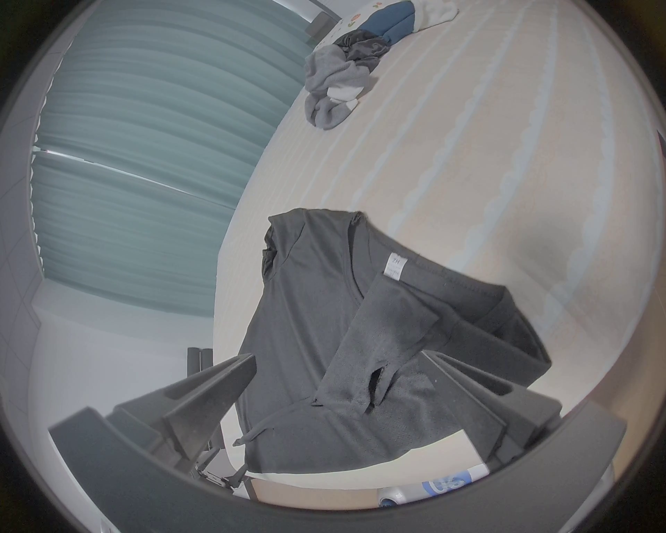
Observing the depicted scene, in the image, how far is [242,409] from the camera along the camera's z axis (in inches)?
13.94

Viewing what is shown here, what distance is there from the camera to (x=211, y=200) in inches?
53.37

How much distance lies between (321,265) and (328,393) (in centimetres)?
16.0

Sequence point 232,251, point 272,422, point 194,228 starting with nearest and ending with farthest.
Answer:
1. point 272,422
2. point 232,251
3. point 194,228

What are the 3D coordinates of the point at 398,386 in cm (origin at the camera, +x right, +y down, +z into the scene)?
(5.6, 10.2, 13.0)

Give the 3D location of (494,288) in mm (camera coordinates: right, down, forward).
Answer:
(117, 16, 102)

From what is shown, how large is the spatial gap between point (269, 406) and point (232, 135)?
165.4 centimetres

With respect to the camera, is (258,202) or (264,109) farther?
(264,109)

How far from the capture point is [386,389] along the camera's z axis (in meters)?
0.137

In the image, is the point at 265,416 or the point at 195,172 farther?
the point at 195,172

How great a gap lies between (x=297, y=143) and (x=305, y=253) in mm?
439

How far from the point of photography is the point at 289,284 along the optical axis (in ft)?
0.987

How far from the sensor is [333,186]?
11.32 inches

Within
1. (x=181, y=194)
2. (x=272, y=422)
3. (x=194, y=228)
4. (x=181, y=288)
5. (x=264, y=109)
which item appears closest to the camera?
(x=272, y=422)

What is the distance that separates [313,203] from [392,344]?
0.895 feet

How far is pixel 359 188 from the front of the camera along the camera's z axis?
0.238 metres

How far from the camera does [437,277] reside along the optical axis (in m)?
0.139

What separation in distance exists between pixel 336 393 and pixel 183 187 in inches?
70.77

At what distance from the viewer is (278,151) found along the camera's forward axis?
696mm

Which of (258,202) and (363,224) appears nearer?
(363,224)

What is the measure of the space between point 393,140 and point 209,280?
91.82 inches

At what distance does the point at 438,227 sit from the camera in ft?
0.486

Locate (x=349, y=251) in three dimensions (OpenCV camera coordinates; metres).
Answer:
(0.021, -0.018, 0.217)
